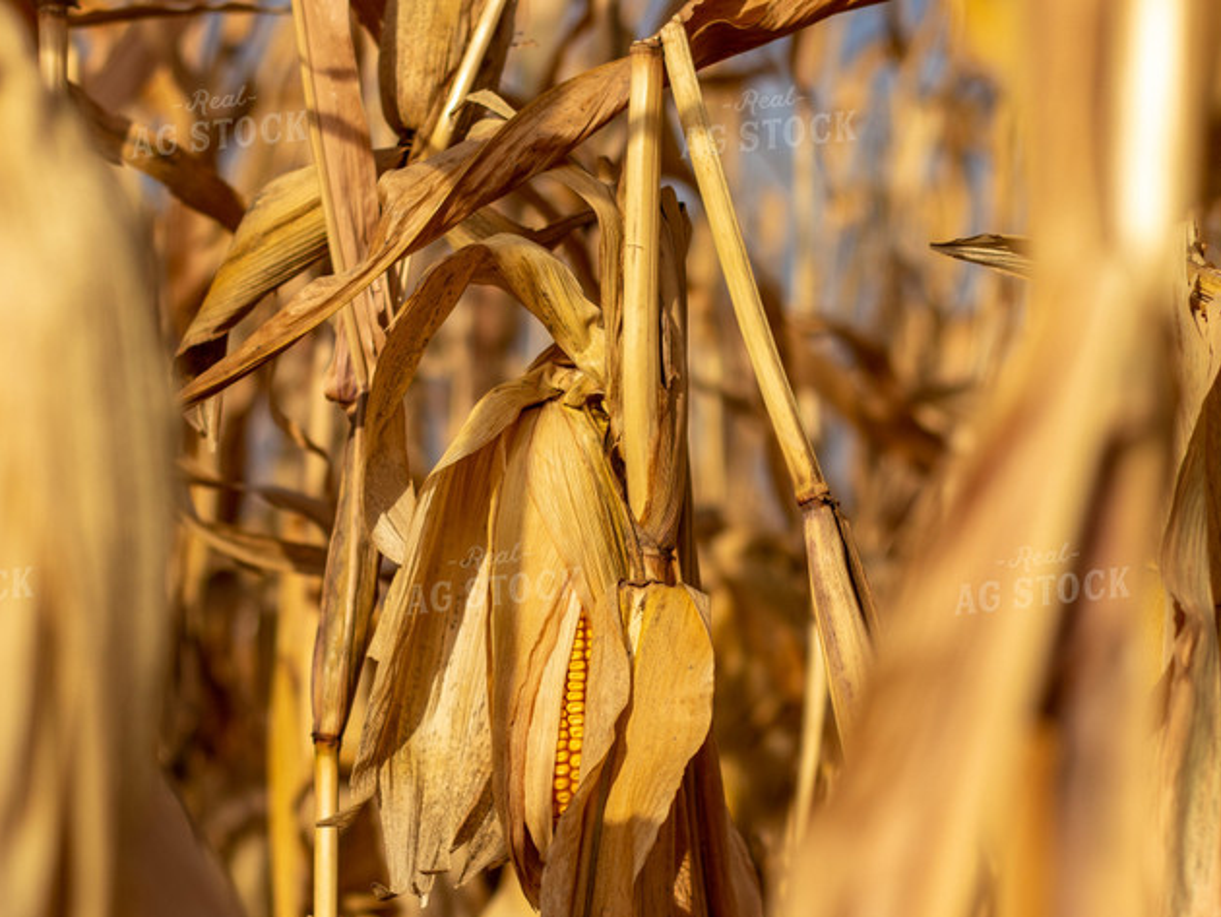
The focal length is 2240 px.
Question: is the camera less than 30 cm away from point (93,563)
Return a boolean.
Answer: False

Question: What's nearer the camera in this picture, point (1018,491) or the dried corn leaf at (421,328)?
Answer: point (1018,491)

Question: Which one is farther, camera-wise: point (960,817) or point (648,547)?
Answer: point (648,547)

Question: Work out how far the vertical stalk at (640,297) is from the camera's viewpoint. (in centimeters) Digits only.
Answer: 79.1

Question: How far is the vertical stalk at (640,297) from the dried corn leaf at (421,328) (centimeters)? Digits only.
Answer: 10.6

